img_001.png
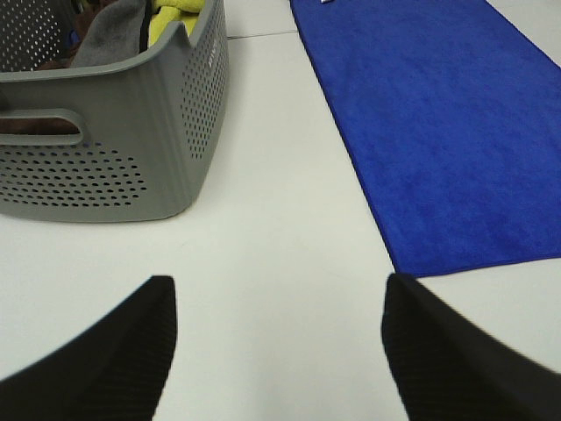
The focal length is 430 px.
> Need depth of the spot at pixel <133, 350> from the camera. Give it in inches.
approximately 3.5 inches
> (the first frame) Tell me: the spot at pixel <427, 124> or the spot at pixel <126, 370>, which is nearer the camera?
the spot at pixel <126, 370>
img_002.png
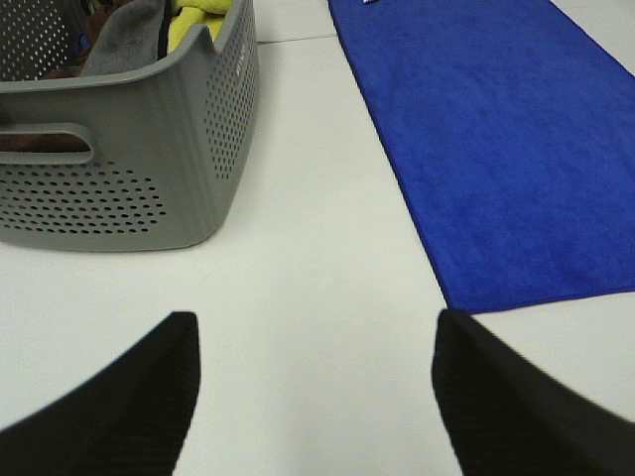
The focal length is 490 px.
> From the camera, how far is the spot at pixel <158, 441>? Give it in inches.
approximately 3.6 inches
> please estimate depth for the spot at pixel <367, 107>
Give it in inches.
approximately 23.4 inches
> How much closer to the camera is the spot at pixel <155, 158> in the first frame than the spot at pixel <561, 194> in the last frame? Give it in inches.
4.1 inches
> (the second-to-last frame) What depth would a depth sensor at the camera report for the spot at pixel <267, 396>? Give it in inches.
approximately 13.3 inches
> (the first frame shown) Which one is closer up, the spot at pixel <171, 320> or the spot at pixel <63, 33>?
the spot at pixel <171, 320>
